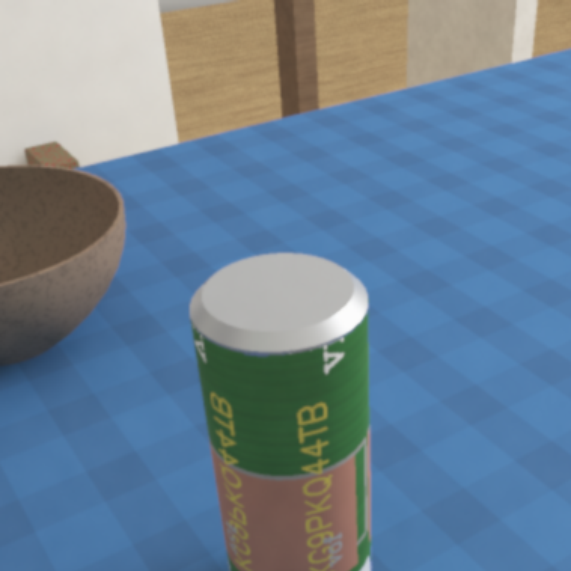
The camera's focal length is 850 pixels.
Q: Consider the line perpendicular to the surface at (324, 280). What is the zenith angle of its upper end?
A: around 0°
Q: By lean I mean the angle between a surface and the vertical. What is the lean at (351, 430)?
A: around 0°
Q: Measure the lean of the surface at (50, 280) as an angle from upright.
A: around 4°
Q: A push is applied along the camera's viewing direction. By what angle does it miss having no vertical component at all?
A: around 30°
